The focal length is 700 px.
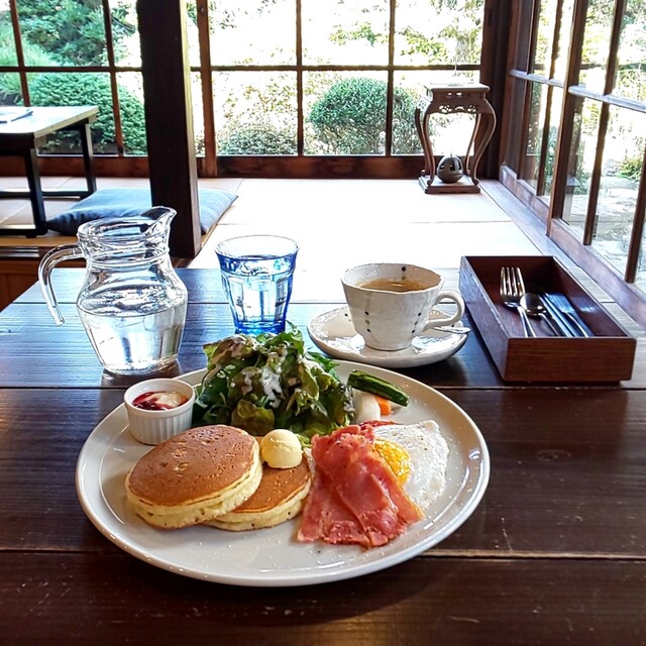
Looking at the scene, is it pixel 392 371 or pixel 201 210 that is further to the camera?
pixel 201 210

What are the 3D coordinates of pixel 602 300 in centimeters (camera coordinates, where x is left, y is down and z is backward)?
(-50, -4, -125)

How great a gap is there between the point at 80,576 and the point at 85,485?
10 centimetres

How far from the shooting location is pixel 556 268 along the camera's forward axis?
119 cm

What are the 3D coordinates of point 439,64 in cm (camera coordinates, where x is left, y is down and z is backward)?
(-75, -167, -450)

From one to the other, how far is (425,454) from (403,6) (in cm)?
428

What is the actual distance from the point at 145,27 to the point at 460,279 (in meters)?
1.78

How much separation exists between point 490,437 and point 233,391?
29 centimetres

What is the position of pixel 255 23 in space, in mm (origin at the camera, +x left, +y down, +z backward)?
(428, -1908, -4453)

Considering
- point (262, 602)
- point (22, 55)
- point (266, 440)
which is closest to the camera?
point (262, 602)

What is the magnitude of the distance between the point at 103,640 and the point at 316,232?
2948 millimetres

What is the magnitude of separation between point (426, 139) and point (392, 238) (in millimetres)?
1200

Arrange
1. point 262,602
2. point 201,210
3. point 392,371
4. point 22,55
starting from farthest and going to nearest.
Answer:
point 22,55 → point 201,210 → point 392,371 → point 262,602

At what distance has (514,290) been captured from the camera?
1148 millimetres

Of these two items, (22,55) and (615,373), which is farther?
(22,55)

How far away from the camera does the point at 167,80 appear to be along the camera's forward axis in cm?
251

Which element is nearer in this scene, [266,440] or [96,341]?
[266,440]

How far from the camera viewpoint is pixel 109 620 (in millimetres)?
521

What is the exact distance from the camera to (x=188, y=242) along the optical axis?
2.85 meters

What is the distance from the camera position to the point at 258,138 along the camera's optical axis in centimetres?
469

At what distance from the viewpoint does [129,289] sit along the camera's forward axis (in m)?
0.95

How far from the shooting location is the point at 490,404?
855mm

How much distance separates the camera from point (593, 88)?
9.52 feet
